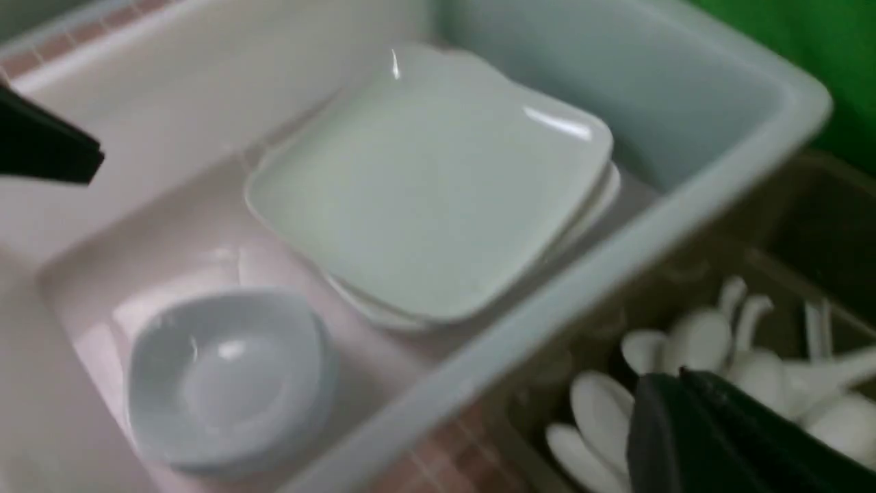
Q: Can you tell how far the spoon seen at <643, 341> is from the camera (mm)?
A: Estimated at 388 millimeters.
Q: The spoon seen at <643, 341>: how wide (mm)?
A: About 24 millimeters, judging by the image.
